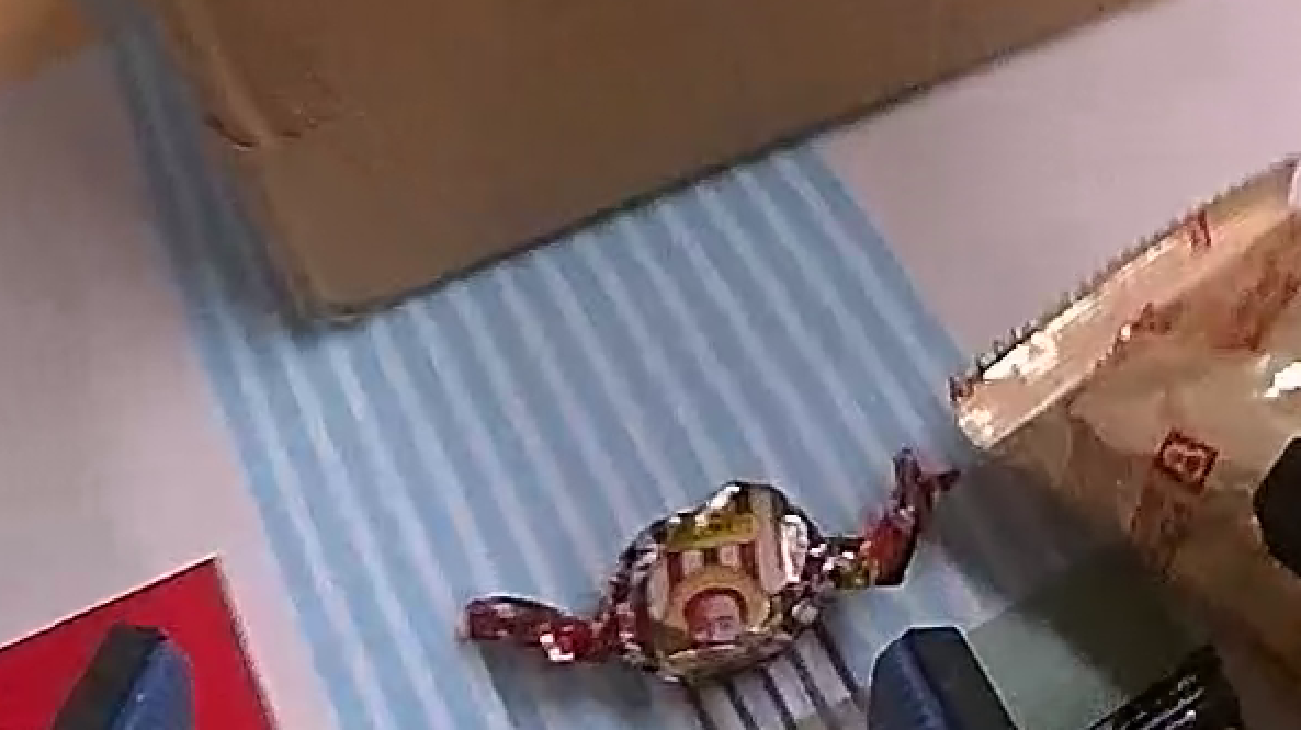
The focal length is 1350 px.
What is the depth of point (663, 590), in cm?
15.6
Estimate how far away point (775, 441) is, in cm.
18.2
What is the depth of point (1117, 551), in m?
0.166
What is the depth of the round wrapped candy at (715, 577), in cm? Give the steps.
Physical size: about 2.1 cm
Opposite edges: (685, 511), (758, 668)
Size in the image = sqrt((758 - 685)^2 + (668 - 511)^2) = 173 px
Depth = focal length * physical size / size in the image = 1350 * 2.1 / 173 = 16.4 cm
